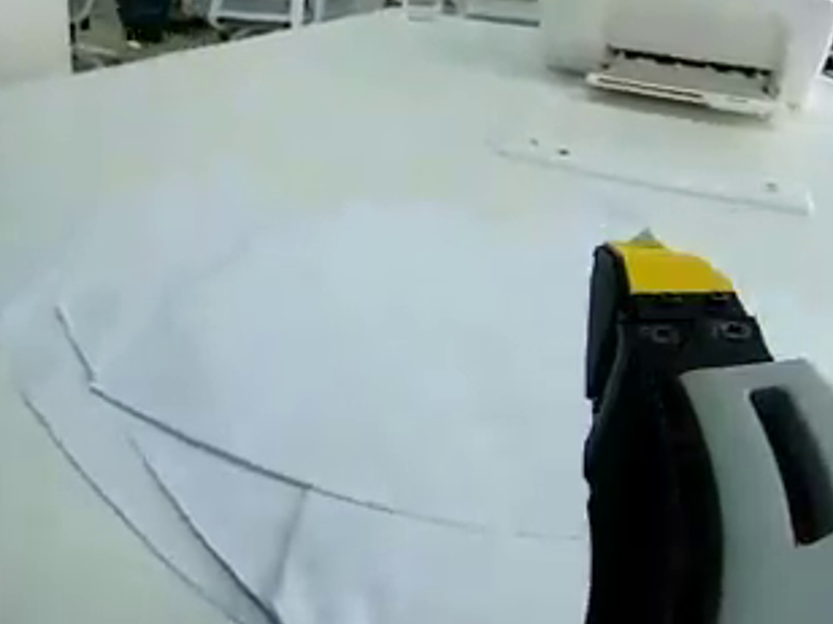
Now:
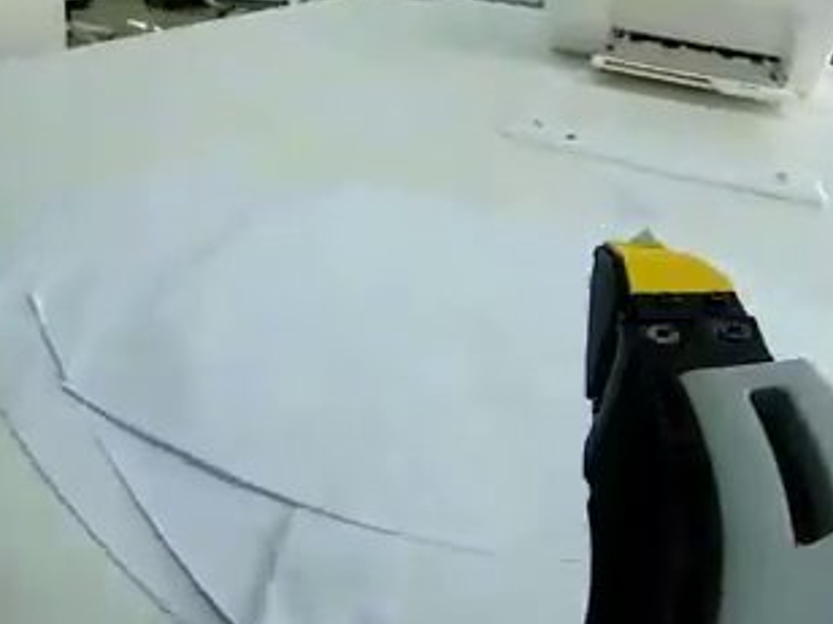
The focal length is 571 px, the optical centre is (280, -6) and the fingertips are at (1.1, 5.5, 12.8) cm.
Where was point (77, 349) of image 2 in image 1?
[101, 354]
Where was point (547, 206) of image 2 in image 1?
[542, 222]
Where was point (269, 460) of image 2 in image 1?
[283, 451]
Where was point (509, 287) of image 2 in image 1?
[503, 297]
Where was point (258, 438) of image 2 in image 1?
[272, 432]
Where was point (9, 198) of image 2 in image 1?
[28, 217]
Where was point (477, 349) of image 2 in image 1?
[472, 355]
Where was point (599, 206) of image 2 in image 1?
[591, 221]
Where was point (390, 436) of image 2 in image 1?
[392, 430]
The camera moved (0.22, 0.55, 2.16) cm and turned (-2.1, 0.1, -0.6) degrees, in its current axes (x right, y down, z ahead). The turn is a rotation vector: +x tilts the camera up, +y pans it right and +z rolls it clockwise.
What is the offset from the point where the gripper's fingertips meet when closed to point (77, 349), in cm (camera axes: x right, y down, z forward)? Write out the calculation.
Match in image 1: (101, 354)
Lens distortion: too large to triangulate
Depth by eye ≈ 18.6 cm
Right of the camera ≈ -8.2 cm
Down from the camera ≈ 14.3 cm
Offset = (right, down, depth) - fingertips = (-8.2, 14.3, 18.6) - (1.1, 5.5, 12.8) = (-9.3, 8.8, 5.8) cm
If I closed now, would that point be between the fingertips? no
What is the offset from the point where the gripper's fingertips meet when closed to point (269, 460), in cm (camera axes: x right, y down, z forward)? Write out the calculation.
Match in image 1: (283, 451)
Lens distortion: large, but it mostly cancels out here
With the camera's turn undone = (283, 451) rotated by (2.1, -0.1, 0.6) degrees = (277, 418)
Shift in y = 418 - 460 = -42 px
Pixels from centre = 418 - (-6) = 424 px
Depth = (focal length × move down - pixels from centre × move ahead) / shift = (571 × 0.55 - 424 × 2.16) / (-42) = (314.05 - 915.84) / (-42) = -601.79 / (-42) = 14.3 cm
Right of the camera ≈ -0.4 cm
Down from the camera ≈ 15.6 cm
Offset = (right, down, depth) - fingertips = (-0.4, 15.6, 14.3) - (1.1, 5.5, 12.8) = (-1.5, 10.1, 1.5) cm
If I closed now, would that point be between the fingertips? no
